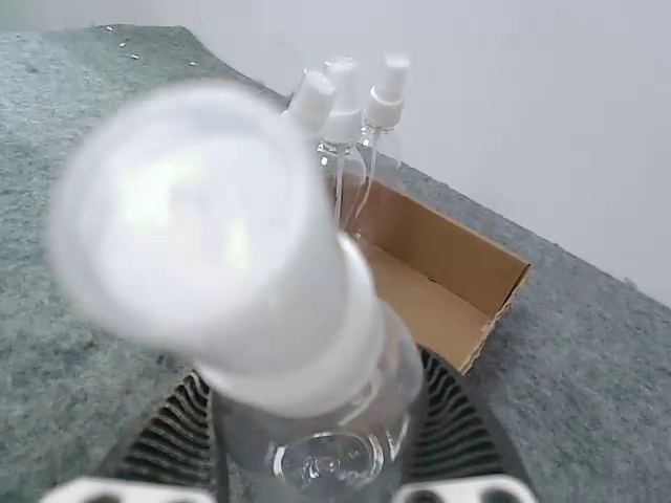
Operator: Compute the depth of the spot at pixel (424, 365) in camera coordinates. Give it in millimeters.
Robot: 109 millimeters.
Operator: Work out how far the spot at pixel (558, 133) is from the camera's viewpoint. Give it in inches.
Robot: 18.5 inches.
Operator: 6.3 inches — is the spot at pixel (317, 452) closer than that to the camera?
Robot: Yes.
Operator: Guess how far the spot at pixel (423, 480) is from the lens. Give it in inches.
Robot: 3.4 inches.
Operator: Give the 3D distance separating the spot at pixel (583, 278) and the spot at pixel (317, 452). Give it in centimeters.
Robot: 44.2 centimeters.
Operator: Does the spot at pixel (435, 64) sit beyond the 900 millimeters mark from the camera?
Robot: No.
